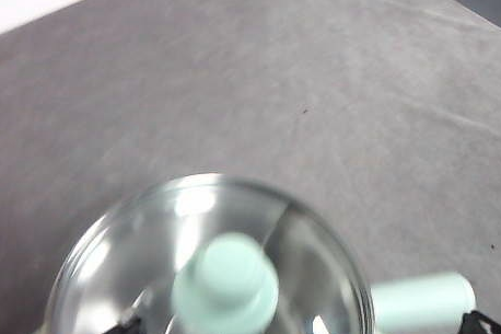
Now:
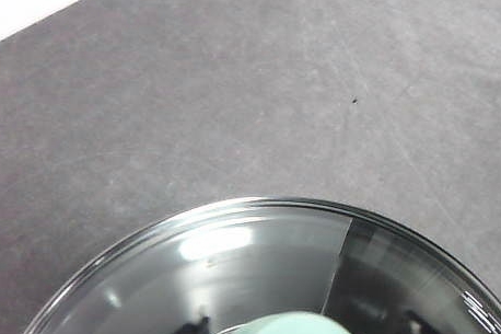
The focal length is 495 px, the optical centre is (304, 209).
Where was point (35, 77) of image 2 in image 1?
[47, 62]
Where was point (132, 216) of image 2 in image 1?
[122, 183]
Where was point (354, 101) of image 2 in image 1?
[304, 112]
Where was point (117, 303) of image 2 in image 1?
[130, 233]
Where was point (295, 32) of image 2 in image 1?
[264, 48]
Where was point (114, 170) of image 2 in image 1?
[109, 146]
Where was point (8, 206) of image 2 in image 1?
[24, 165]
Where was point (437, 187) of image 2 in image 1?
[357, 186]
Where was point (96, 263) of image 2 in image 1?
[121, 207]
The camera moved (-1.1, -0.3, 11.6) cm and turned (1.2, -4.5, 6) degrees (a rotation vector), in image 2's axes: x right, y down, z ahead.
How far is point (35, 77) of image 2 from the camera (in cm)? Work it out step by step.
In image 1: (47, 62)
Lens distortion: small
With the camera's turn undone = (47, 62) rotated by (-1.2, 4.5, -6) degrees = (83, 103)
Parallax in x = 83 − 35 = 48 px
Pixels from centre = 83 − 304 = -221 px
Depth = (focal length × move right − pixels from centre × move ahead) / parallax = (495 × (-1.1) − (-221) × 11.6) / 48 = (-544.5 − (-2563.6)) / 48 = 2019.1 / 48 = 42.1 cm
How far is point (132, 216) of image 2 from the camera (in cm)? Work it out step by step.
In image 1: (122, 183)
Lens distortion: small
With the camera's turn undone = (122, 183) rotated by (-1.2, 4.5, -6) degrees = (164, 211)
Parallax in x = 164 − 132 = 32 px
Pixels from centre = 164 − 304 = -140 px
Depth = (focal length × move right − pixels from centre × move ahead) / parallax = (495 × (-1.1) − (-140) × 11.6) / 32 = (-544.5 − (-1624)) / 32 = 1079.5 / 32 = 33.7 cm
